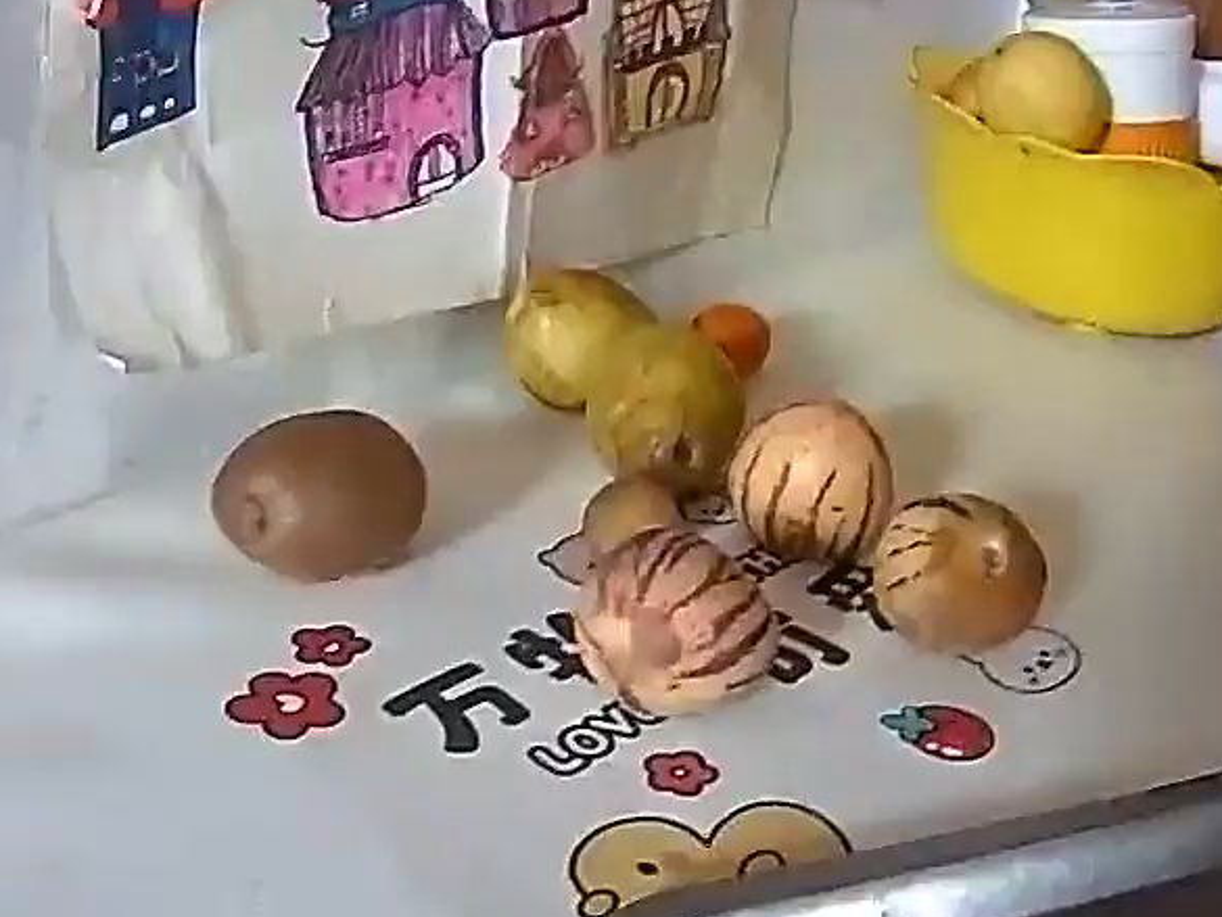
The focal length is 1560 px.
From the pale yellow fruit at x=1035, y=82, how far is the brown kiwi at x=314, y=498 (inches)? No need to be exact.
around 14 in

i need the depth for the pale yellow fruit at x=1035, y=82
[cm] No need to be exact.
around 61 cm

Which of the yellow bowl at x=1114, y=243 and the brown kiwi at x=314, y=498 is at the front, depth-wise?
the brown kiwi

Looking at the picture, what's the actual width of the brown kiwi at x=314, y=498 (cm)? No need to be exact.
around 6 cm

